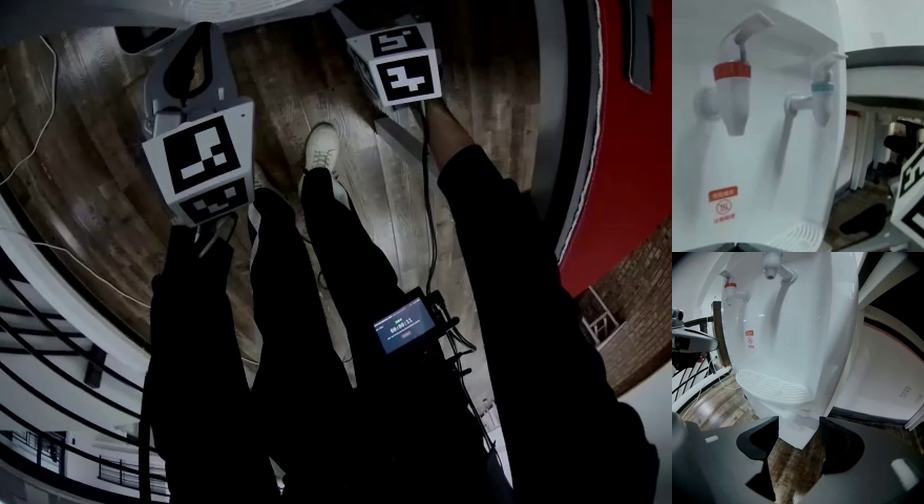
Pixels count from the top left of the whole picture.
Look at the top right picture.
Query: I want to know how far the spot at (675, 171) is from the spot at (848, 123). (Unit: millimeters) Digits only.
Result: 1207
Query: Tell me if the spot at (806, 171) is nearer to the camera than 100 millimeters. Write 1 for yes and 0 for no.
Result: 0
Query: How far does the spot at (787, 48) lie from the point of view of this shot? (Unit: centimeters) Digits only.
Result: 19.1
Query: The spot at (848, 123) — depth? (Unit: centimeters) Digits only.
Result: 120.9
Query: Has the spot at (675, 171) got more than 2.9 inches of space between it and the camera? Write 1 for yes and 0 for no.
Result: 1
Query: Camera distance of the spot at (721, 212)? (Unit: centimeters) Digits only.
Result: 13.1
